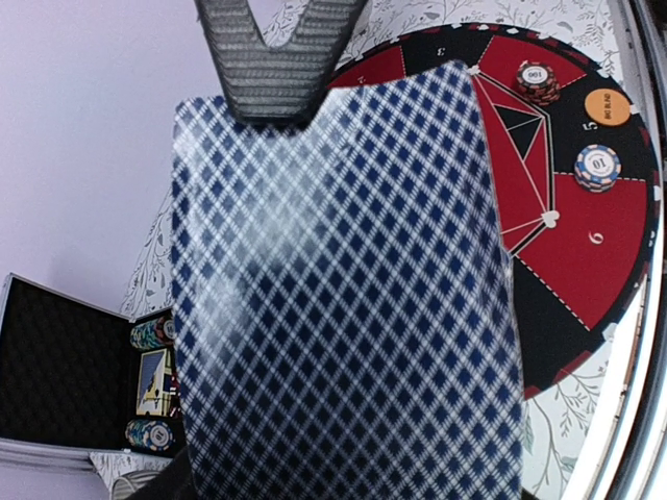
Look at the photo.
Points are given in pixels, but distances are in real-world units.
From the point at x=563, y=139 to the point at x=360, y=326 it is 32 cm.
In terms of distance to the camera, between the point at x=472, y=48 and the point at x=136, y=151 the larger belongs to the point at x=136, y=151.
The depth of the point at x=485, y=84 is 34 cm.
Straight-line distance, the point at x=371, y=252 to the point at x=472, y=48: 43 cm.
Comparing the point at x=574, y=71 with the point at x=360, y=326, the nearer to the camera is the point at x=360, y=326.
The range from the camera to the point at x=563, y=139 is 27 cm.
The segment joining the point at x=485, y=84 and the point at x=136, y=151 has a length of 58 cm.
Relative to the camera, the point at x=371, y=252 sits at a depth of 6 cm.
